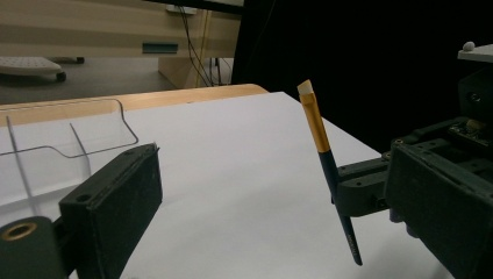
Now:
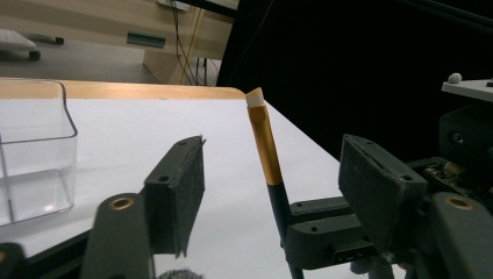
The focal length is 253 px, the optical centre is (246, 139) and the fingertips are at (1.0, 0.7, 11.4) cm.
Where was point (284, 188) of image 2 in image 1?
[331, 155]
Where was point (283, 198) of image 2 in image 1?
[331, 162]
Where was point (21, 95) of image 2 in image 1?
[89, 114]
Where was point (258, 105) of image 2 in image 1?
[308, 92]
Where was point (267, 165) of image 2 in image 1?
[317, 137]
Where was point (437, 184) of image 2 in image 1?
[461, 139]
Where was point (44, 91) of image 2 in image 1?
[104, 107]
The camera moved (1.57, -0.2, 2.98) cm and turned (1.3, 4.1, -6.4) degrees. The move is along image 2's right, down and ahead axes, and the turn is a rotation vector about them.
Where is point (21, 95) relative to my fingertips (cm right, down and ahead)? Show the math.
Same point in image 1: (89, 114)
Lens distortion: small
With the camera's turn undone = (89, 114) rotated by (-1.3, -4.1, 6.4) degrees = (67, 100)
Disparity in x = 67 − 21 = 46 px
Pixels from centre = 67 − 246 = -179 px
Depth = (focal length × move right − pixels from centre × move ahead) ÷ disparity = (253 × 1.57 − (-179) × 2.98) ÷ 46 = (397.21 − (-533.42)) ÷ 46 = 930.63 ÷ 46 = 20.2 cm
Right of the camera ≈ -18.2 cm
Down from the camera ≈ -3.5 cm
From the fingertips = (right, down, depth) − fingertips = (-18.2, -3.5, 20.2) − (1.0, 0.7, 11.4) = (-19.2, -4.2, 8.8) cm
Would closing now pinch that exact spot? no
